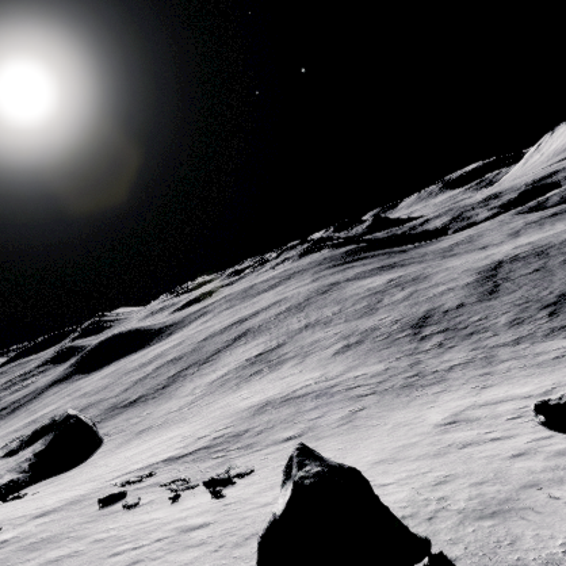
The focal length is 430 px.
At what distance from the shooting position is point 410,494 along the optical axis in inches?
450

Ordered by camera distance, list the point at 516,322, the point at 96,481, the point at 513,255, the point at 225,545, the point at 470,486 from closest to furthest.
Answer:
the point at 225,545 < the point at 470,486 < the point at 96,481 < the point at 516,322 < the point at 513,255

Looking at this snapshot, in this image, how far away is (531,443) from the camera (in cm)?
1384

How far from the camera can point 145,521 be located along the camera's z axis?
46.1 feet

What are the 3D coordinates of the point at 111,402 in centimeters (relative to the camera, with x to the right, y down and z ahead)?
(-2963, 2102, 7094)

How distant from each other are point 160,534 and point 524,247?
6138 centimetres

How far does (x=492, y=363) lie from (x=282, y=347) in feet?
109

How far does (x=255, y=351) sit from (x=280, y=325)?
11209 mm

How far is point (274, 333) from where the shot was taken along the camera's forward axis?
69308 mm

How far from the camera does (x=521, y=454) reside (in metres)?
13.0

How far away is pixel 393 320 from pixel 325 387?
65.2ft

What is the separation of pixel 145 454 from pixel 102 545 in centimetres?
1695

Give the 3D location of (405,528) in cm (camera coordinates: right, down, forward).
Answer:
(244, 494, 821)

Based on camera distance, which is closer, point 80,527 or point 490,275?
point 80,527

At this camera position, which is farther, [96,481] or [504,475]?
[96,481]

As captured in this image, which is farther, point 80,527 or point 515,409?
point 515,409

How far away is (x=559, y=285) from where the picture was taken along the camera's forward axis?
134ft

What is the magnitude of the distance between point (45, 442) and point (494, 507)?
157 ft

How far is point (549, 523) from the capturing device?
8562mm

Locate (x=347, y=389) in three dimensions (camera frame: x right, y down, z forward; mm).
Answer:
(4357, 7498, 29296)

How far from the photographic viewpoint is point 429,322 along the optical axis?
42764 millimetres

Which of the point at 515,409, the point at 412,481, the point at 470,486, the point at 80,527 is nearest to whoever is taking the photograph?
the point at 470,486

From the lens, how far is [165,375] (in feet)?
245
